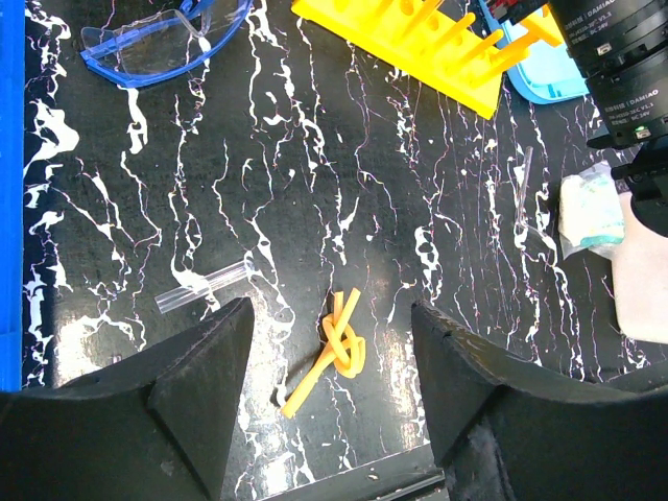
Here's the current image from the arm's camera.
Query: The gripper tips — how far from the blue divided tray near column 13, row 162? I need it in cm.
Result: around 25.0 centimeters
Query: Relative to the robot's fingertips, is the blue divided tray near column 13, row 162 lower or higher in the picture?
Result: higher
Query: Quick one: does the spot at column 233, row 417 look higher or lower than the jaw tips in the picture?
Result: lower
